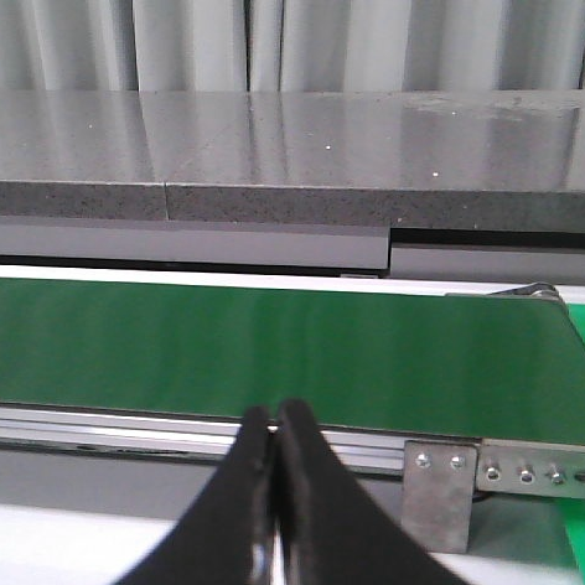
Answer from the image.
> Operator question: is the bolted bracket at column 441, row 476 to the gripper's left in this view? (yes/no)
No.
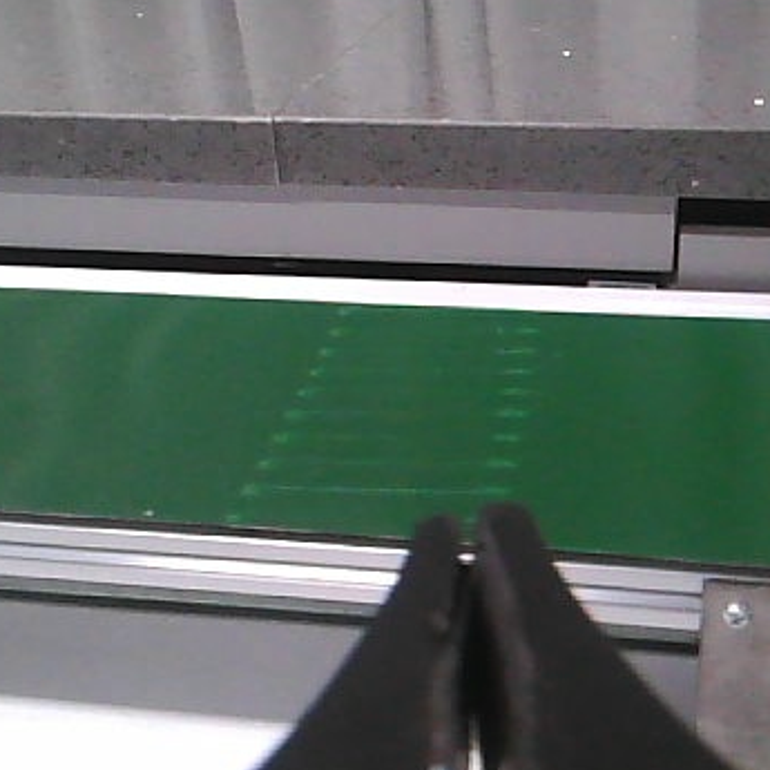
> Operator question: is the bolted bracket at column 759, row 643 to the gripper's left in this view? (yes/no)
No.
